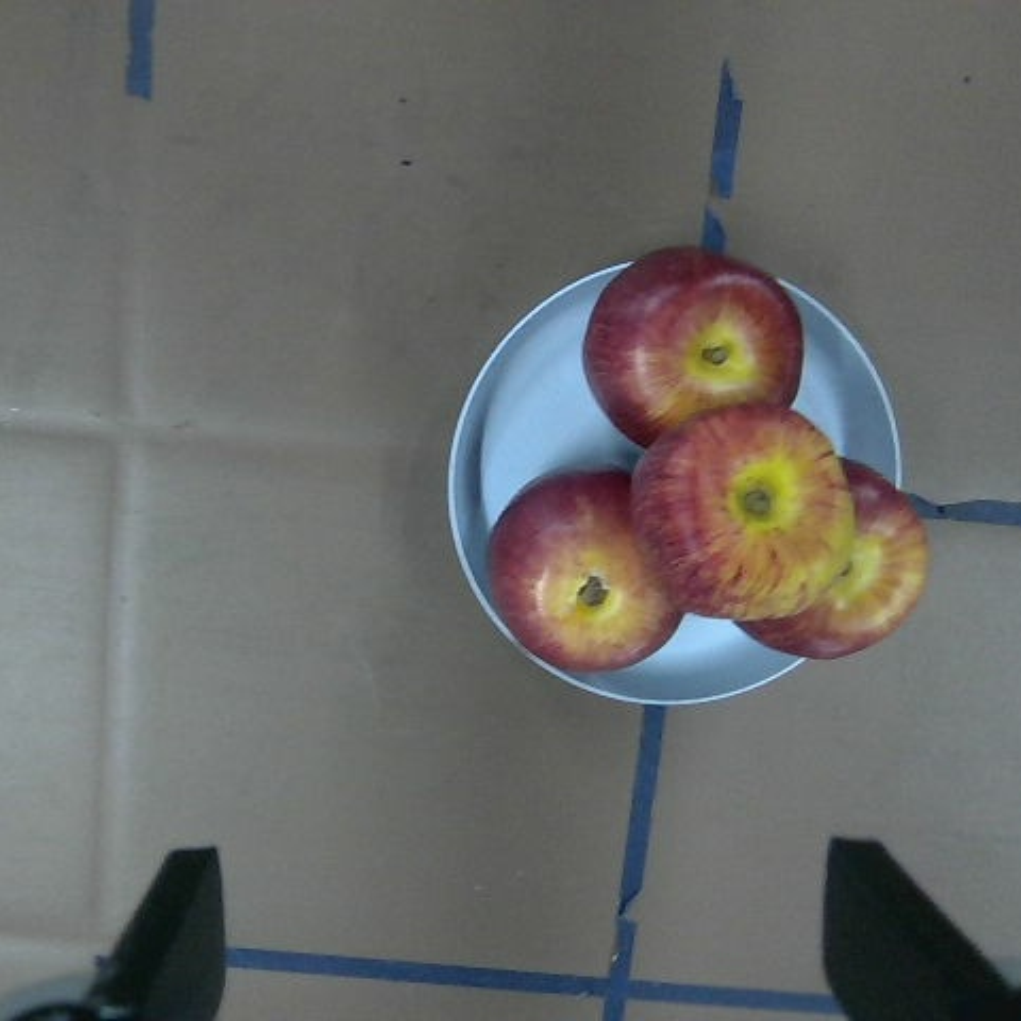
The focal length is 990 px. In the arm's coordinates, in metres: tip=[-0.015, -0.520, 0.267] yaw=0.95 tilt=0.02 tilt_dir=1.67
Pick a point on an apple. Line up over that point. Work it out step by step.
Apple: at (692, 330)
Going straight down, the gripper lands at: (468, 592)
Offset right in the image ≈ 0.077 m
Offset up in the image ≈ 0.102 m
Image right, in the arm's axes = (cos(yaw), sin(yaw)) = (cos(0.95), sin(0.95)) = (0.582, 0.813)
Image up, in the arm's axes = (-sin(yaw), cos(yaw)) = (-0.813, 0.582)
Move = offset right * image right + offset up * image up = 0.077 * (0.582, 0.813) + 0.102 * (-0.813, 0.582) = (-0.038, 0.122) m
Goal = tip + move = (-0.015, -0.520) + (-0.038, 0.122) = (-0.053, -0.398) m
Length of the move = sqrt((-0.038)^2 + 0.122^2) = 0.128 m
Lined up before moving (within 0.02 m)? 0.128 >= 0.02, so no
